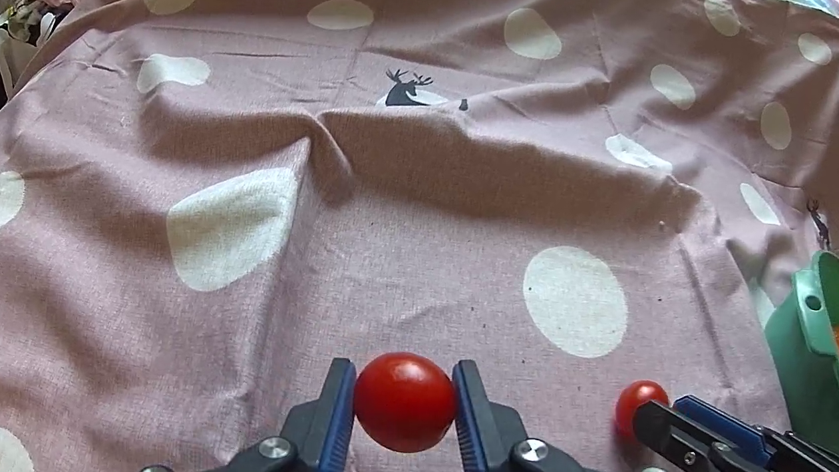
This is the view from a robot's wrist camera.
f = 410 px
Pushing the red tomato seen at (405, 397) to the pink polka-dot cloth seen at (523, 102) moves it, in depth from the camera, farther
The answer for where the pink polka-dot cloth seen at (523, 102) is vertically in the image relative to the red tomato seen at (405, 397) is up.
